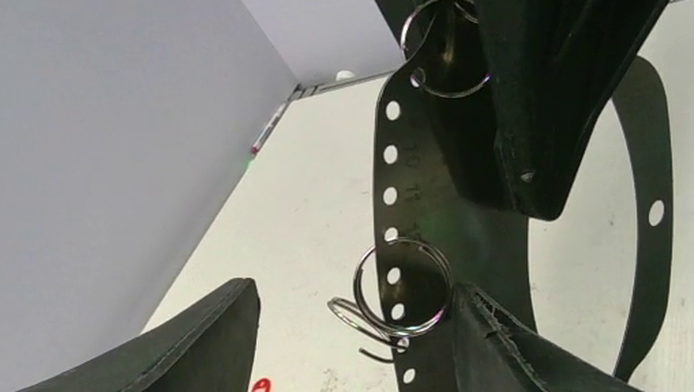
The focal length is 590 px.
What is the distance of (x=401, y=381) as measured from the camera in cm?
14.5

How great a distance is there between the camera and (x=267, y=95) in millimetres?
1075

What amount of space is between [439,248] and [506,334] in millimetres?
42

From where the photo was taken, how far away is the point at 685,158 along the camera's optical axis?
51.4 cm

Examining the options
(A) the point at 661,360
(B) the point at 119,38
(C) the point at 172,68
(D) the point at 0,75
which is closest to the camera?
(A) the point at 661,360

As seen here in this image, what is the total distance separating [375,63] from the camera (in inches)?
40.29

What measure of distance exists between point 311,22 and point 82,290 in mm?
560

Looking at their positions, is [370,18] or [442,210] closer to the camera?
[442,210]

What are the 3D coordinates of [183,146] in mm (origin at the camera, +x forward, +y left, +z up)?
(921, 250, 75)

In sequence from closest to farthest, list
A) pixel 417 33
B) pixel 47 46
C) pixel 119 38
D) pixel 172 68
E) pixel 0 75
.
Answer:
pixel 417 33 < pixel 0 75 < pixel 47 46 < pixel 119 38 < pixel 172 68

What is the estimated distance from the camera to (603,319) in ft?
1.462

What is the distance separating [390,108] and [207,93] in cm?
88.1

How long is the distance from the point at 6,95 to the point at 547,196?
74.2cm

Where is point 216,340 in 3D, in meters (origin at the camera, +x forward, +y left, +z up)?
(0.113, 0.025, -0.028)

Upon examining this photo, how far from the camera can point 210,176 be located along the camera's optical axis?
0.959 m

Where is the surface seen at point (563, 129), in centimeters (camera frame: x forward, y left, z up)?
(13.7, -5.1, 1.6)

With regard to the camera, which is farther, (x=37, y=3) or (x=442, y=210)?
(x=37, y=3)

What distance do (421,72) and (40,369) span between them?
2.465 ft

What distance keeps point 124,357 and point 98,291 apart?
76.5cm

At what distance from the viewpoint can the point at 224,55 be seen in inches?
39.48

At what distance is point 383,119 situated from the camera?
131mm

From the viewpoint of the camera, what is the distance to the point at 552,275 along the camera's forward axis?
501 millimetres

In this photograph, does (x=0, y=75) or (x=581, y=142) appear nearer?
(x=581, y=142)
